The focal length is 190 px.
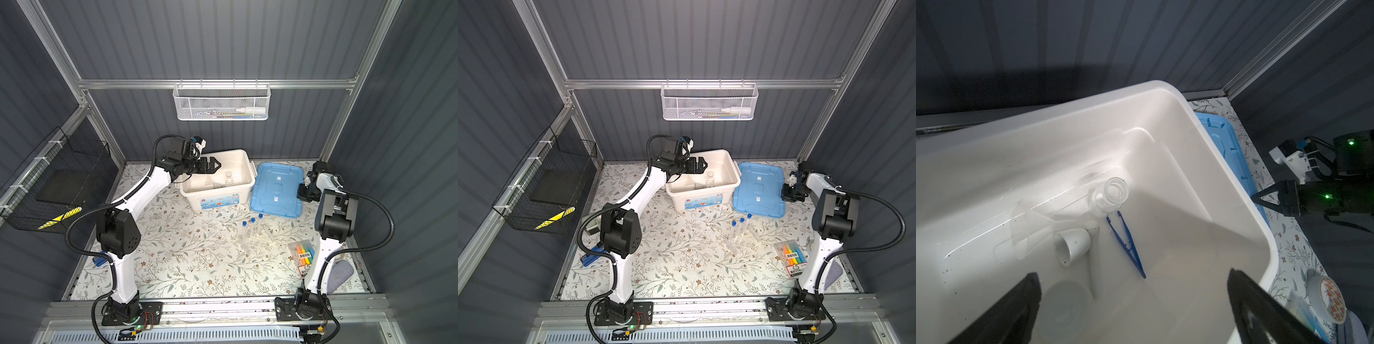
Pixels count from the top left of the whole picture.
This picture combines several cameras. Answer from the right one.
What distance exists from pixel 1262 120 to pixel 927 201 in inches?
29.65

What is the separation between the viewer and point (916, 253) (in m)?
0.171

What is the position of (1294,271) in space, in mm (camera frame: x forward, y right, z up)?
(481, 356, -223)

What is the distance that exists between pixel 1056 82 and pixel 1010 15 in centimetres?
11.7

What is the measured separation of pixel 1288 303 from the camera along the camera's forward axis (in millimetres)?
437

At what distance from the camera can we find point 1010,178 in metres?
0.184

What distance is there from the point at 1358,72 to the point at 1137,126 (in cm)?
53.7

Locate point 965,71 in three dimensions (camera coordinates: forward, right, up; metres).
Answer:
(0.245, -0.241, 0.126)

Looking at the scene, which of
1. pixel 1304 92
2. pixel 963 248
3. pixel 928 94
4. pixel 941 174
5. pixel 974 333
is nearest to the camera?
pixel 974 333

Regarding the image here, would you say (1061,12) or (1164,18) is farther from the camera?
(1164,18)

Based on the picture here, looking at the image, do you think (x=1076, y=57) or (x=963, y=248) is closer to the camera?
(x=963, y=248)

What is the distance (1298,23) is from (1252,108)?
0.710ft

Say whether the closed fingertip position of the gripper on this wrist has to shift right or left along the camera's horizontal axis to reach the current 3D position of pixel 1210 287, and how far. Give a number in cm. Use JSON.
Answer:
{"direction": "right", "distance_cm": 8.0}

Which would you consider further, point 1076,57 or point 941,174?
point 1076,57

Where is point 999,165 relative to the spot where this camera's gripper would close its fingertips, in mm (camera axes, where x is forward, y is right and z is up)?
(64, -119, 56)

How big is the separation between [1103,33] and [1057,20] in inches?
2.72

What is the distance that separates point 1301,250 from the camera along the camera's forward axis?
1.707ft

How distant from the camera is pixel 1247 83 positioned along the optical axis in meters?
0.639

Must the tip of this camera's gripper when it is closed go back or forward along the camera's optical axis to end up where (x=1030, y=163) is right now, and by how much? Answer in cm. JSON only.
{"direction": "forward", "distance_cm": 9.1}

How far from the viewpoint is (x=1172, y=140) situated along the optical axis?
0.860ft

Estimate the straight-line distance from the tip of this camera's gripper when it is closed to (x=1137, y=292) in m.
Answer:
0.243

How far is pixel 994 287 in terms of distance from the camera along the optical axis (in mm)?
224

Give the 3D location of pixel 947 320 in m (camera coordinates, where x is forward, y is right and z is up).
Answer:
(0.199, -0.217, -0.152)

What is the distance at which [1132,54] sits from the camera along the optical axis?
351 millimetres

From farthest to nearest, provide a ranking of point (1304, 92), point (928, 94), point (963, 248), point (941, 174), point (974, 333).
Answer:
point (1304, 92), point (928, 94), point (963, 248), point (941, 174), point (974, 333)

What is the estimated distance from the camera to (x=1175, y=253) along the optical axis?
1.105ft

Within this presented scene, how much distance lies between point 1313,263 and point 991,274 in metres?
0.702
